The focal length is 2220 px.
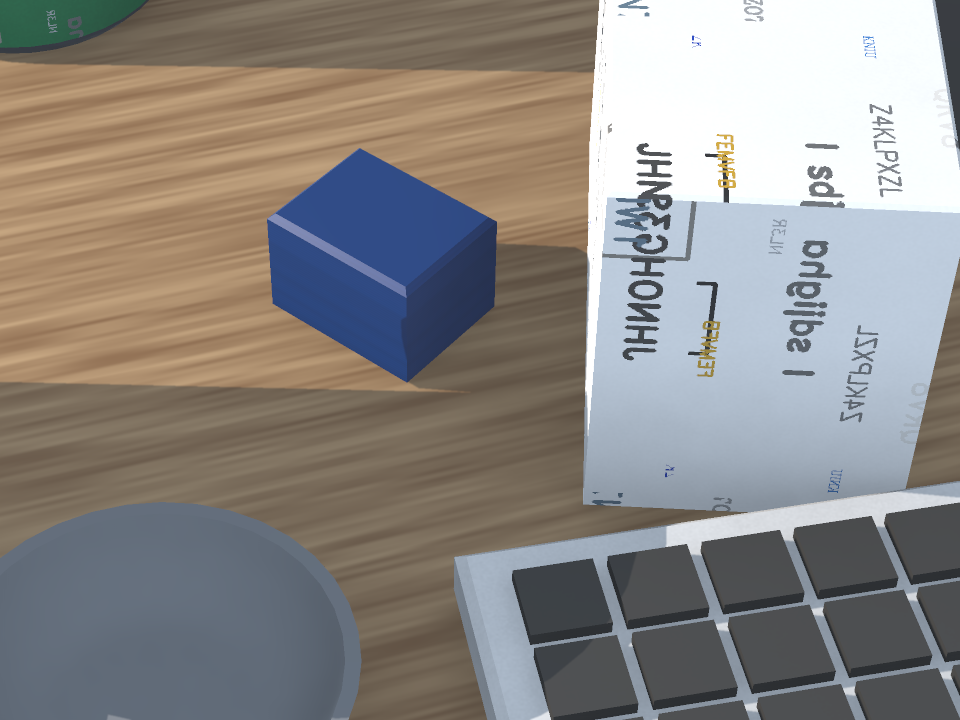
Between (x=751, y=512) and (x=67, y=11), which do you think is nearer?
(x=751, y=512)

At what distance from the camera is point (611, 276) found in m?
0.416

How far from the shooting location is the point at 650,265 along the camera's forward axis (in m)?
0.413

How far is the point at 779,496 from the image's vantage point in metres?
0.458

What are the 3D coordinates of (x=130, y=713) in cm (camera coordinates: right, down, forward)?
(-6.6, 6.7, 41.9)

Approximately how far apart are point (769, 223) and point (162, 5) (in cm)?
23.4

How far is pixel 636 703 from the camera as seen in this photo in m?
0.407

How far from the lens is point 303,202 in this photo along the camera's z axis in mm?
486

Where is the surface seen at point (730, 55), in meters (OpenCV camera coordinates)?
(0.049, -0.059, 0.431)

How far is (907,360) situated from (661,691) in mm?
80

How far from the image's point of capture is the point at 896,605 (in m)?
0.425

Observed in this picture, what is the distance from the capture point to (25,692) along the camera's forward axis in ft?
1.381

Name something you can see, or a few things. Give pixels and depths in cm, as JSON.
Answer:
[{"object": "block", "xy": [382, 263], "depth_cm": 47.2}]

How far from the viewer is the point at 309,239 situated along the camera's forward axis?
1.571 ft

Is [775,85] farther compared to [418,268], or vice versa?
[418,268]

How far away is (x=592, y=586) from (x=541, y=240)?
0.119m

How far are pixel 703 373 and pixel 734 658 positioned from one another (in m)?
0.056
